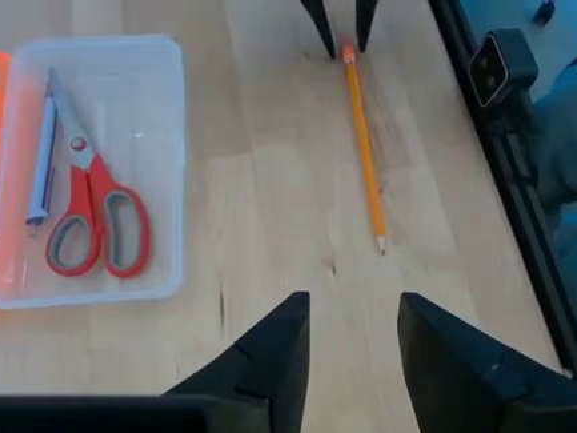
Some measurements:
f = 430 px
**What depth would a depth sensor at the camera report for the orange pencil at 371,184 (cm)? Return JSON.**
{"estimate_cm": 34.8}

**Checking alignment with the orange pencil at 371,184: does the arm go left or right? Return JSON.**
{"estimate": "right"}

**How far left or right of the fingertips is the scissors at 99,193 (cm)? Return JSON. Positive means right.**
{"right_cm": -18.1}

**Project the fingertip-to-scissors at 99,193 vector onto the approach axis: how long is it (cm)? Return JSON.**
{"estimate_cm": 23.5}

